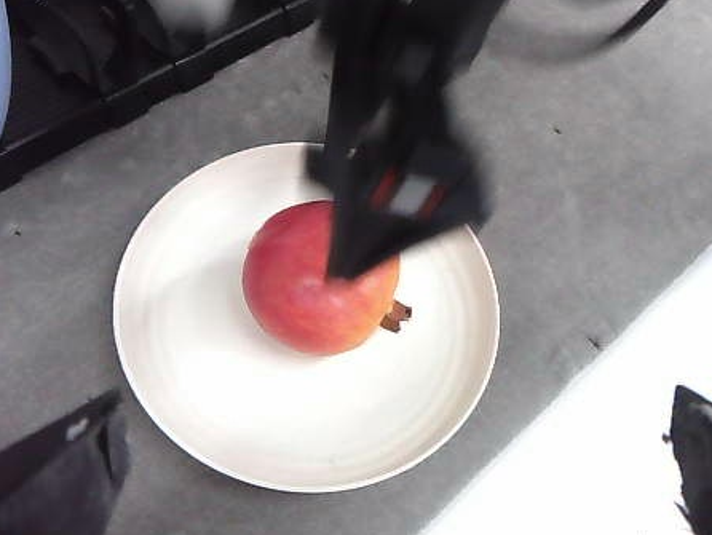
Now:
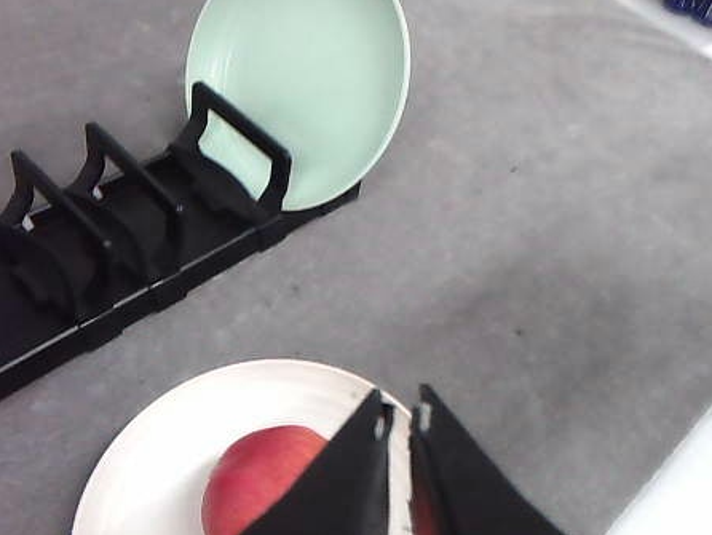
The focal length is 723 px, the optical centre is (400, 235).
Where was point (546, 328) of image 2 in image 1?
[585, 127]
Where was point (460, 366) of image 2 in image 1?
[496, 161]
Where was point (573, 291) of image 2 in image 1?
[615, 91]
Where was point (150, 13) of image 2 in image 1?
out of view
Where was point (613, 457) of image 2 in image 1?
[646, 253]
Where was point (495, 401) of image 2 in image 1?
[530, 196]
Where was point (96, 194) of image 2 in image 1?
out of view
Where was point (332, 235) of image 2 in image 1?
hidden
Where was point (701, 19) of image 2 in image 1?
out of view
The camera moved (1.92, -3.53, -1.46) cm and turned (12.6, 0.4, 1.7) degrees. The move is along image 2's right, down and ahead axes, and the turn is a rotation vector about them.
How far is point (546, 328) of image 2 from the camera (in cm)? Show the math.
In image 1: (585, 127)
Lens distortion: small
Corrected for the turn = (585, 127) rotated by (-12.6, -0.4, -1.7) degrees = (577, 282)
Disparity in y = 282 − 328 = -46 px
Pixels from centre = 282 − 235 = 47 px
Depth = (focal length × move down − pixels from centre × move ahead) / disparity = (723 × (-3.53) − 47 × (-1.46)) / (-46) = (-2552.19 − (-68.62)) / (-46) = -2483.57 / (-46) = 54.0 cm
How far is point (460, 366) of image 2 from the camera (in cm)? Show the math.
In image 1: (496, 161)
Lens distortion: small
Corrected for the turn = (496, 161) rotated by (-12.6, -0.4, -1.7) degrees = (491, 318)
Disparity in y = 318 − 366 = -48 px
Pixels from centre = 318 − 235 = 83 px
Depth = (focal length × move down − pixels from centre × move ahead) / disparity = (723 × (-3.53) − 83 × (-1.46)) / (-48) = (-2552.19 − (-121.18)) / (-48) = -2431.01 / (-48) = 50.6 cm
